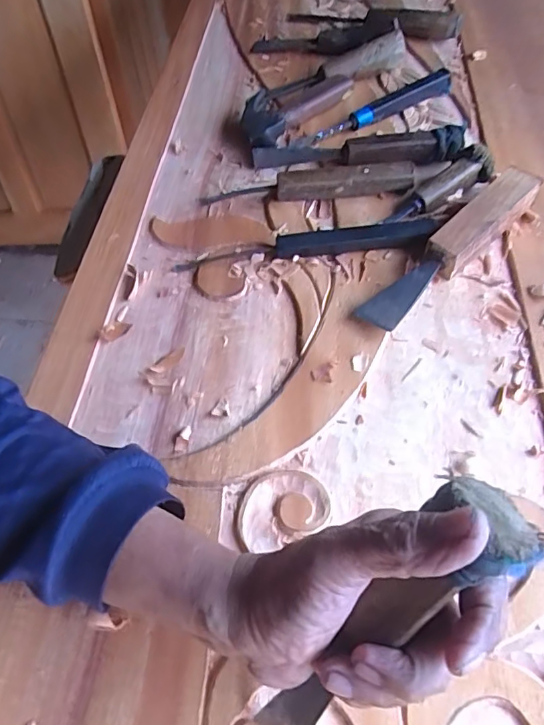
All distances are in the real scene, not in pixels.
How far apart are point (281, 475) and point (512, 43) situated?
2.063ft

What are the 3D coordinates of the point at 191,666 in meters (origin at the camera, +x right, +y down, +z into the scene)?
(-0.047, 0.179, 0.308)

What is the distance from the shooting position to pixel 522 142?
1.865 ft

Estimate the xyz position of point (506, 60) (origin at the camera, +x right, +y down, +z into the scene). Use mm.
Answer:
(307, -396, 663)

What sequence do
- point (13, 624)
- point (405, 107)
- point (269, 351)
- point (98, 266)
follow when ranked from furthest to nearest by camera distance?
point (405, 107) > point (98, 266) > point (269, 351) > point (13, 624)

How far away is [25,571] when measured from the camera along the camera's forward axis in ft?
0.92

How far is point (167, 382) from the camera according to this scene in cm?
41.8

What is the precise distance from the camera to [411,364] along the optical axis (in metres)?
0.42

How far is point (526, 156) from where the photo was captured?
0.56 meters

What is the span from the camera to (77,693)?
0.30 meters

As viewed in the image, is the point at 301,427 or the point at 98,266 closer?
the point at 301,427

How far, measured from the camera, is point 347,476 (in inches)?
14.49

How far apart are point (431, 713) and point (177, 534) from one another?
0.568ft

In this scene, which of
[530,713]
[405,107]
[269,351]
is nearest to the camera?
[530,713]

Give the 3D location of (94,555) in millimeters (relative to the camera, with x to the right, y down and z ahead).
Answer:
(-98, 107, 288)

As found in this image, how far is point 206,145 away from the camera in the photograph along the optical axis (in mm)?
598

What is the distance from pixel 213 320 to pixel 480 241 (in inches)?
9.69

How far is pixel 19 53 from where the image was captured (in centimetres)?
132.2

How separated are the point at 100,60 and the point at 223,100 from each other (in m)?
0.95

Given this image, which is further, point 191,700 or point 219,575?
point 191,700

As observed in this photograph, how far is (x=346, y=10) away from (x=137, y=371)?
65.1cm

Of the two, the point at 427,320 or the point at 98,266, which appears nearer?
the point at 427,320

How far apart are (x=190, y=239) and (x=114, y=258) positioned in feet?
0.25
